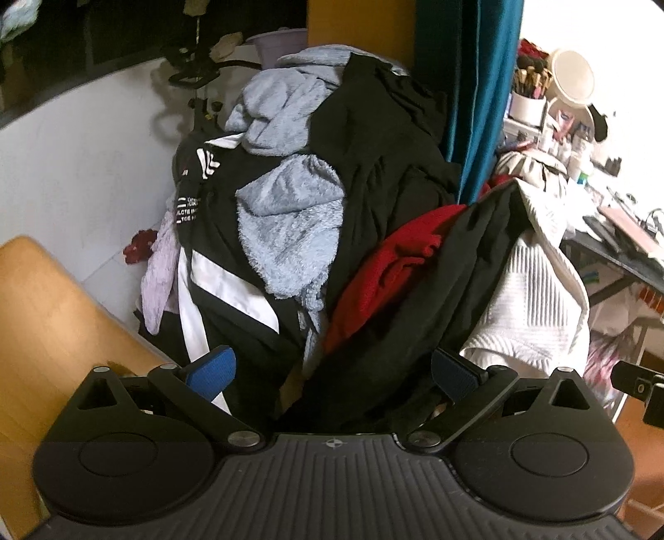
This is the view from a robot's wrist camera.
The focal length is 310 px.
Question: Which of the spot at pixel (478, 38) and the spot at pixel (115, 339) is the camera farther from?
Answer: the spot at pixel (115, 339)

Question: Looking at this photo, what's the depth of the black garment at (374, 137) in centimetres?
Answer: 36.6 centimetres

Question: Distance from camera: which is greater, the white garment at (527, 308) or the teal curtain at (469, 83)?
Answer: the teal curtain

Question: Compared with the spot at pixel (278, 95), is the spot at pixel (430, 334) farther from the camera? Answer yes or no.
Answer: no

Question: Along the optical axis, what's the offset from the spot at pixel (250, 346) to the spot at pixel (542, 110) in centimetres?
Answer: 15.1 centimetres

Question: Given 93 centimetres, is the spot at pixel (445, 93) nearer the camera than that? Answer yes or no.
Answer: yes

